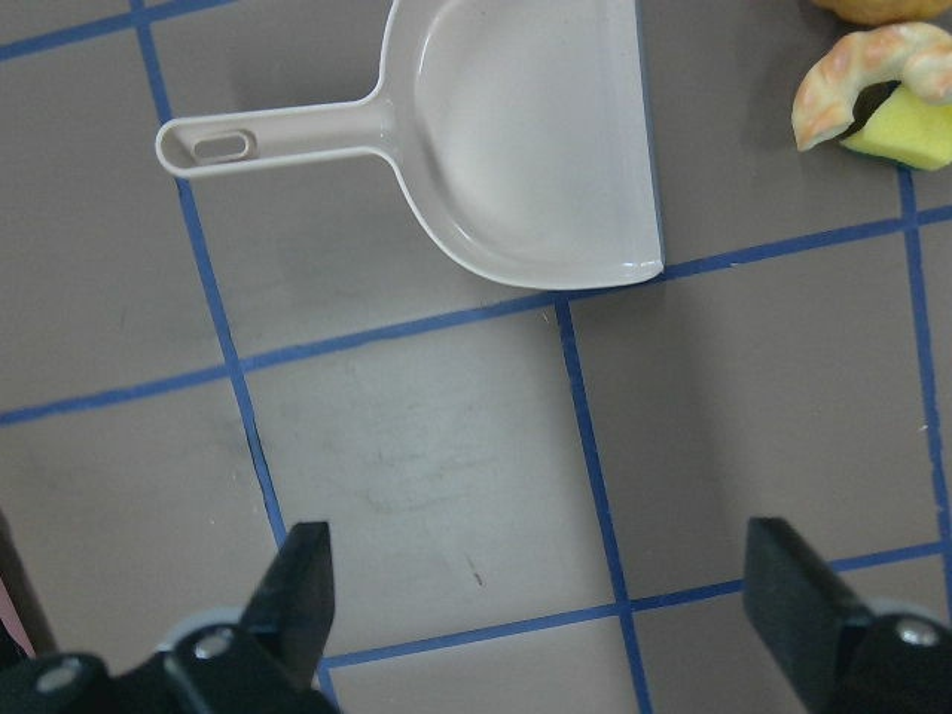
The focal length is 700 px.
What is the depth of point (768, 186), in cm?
46.5
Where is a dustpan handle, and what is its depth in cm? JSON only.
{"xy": [197, 148], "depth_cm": 39.4}
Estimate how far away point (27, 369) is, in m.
0.50
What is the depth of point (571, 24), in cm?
44.7
